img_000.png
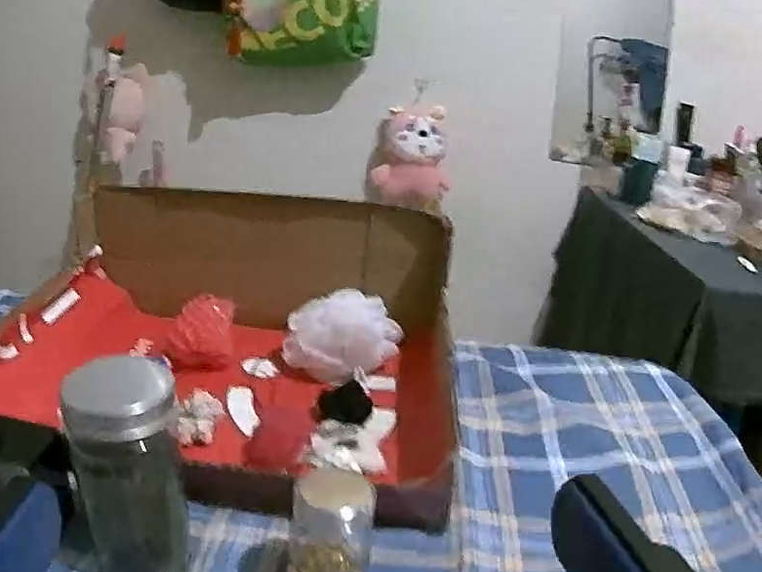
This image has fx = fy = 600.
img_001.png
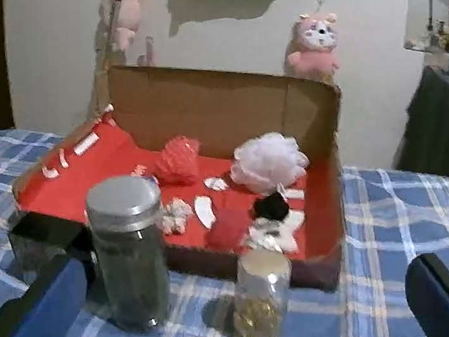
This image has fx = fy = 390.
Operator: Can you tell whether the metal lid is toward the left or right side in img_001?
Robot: left
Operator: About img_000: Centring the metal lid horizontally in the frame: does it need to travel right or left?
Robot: right
